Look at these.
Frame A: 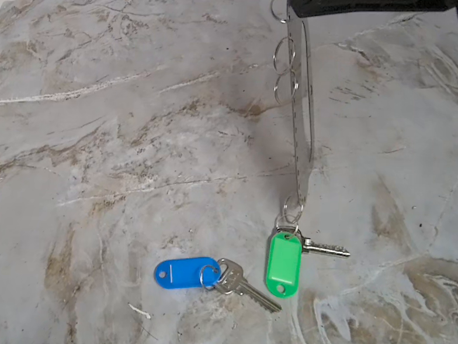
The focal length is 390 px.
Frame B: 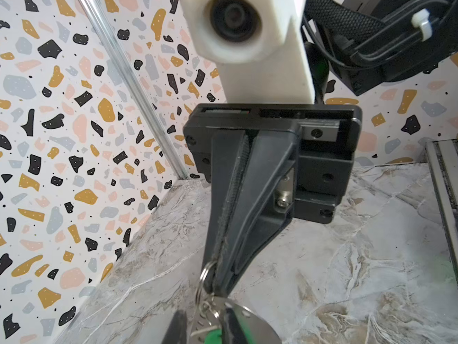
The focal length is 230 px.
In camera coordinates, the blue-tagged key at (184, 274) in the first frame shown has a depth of 12in.
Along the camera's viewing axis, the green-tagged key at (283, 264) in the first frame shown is 12in out.
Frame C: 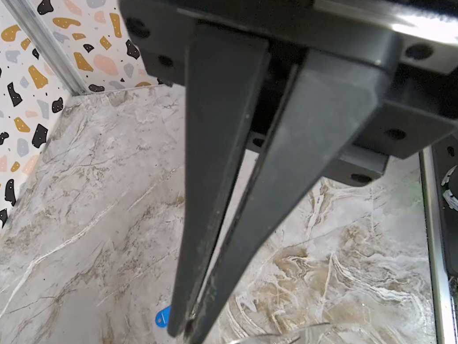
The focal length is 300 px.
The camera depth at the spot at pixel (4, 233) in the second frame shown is 18in.
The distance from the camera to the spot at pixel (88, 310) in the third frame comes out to 16in.
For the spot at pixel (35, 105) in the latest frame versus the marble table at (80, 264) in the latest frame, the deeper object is the spot at pixel (35, 105) in the latest frame.
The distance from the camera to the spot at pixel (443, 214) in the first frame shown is 14in.
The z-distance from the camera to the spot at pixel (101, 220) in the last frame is 20in.
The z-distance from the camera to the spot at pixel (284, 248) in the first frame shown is 12in.
